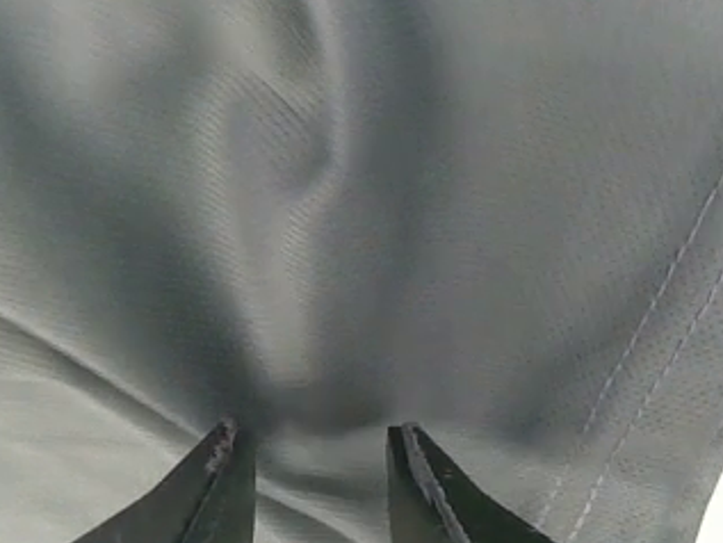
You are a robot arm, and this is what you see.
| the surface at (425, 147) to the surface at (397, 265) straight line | 2 cm |
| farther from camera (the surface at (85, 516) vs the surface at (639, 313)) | The surface at (85, 516) |
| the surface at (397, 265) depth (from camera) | 13 cm |
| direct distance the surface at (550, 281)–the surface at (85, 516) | 11 cm |
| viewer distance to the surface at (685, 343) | 14 cm |
